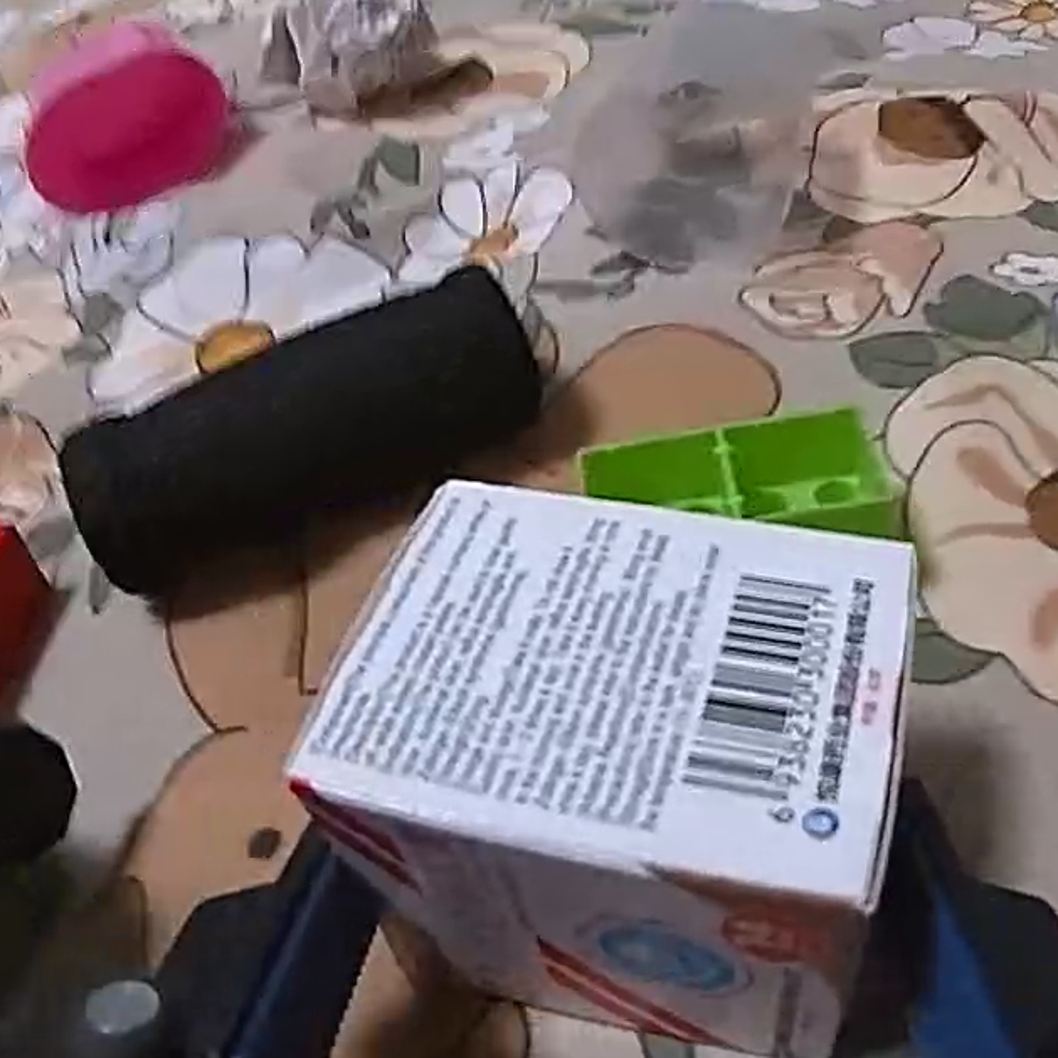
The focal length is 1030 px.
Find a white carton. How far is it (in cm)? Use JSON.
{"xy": [623, 729], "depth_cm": 8.8}
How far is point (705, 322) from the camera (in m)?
0.200
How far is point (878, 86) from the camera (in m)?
0.273
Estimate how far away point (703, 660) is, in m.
0.093
